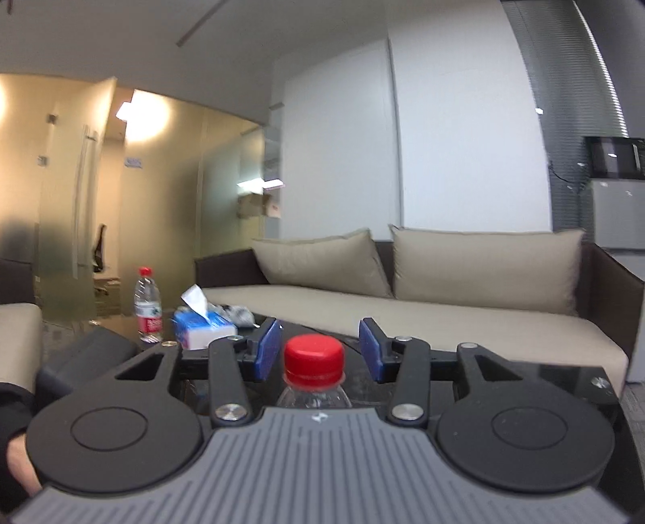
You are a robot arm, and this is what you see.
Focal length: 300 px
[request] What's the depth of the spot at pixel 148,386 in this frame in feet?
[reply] 0.2
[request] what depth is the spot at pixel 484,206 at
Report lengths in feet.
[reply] 5.1
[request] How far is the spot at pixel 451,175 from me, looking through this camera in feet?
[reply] 5.5
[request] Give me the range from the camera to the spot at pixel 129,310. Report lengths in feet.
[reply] 9.1
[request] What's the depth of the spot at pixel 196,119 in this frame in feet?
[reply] 10.6
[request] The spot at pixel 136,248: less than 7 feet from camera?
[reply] Nope
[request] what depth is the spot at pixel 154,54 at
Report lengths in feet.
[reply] 8.3
